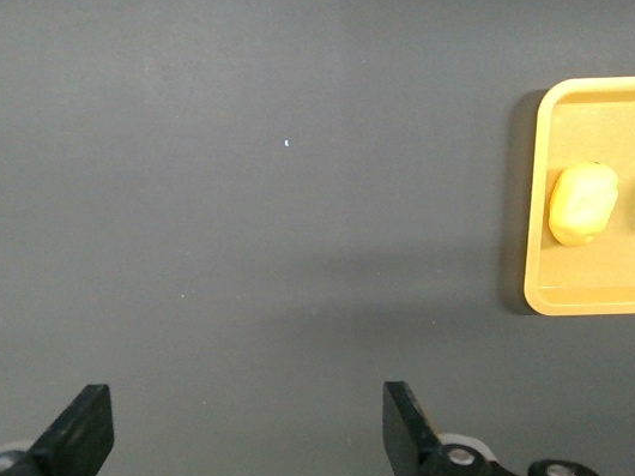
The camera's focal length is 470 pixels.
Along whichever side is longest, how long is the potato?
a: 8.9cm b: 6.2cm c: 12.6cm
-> a: 8.9cm
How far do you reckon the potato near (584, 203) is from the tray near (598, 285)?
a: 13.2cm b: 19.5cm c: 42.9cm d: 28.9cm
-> a: 13.2cm
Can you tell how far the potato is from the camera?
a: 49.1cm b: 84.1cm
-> a: 49.1cm
